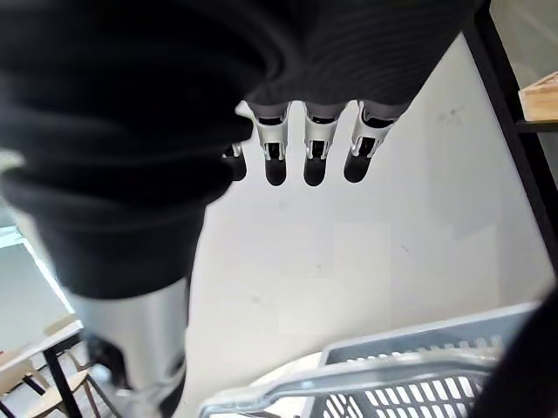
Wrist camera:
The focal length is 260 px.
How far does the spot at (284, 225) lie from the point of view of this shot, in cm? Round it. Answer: ~63 centimetres
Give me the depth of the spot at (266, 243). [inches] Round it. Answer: ~25 inches
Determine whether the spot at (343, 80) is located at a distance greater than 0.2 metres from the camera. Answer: no
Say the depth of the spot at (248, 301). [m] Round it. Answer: ~0.68 metres
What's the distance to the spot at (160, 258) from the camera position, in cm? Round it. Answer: ~7 centimetres
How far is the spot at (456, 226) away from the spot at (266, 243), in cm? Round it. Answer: ~42 centimetres
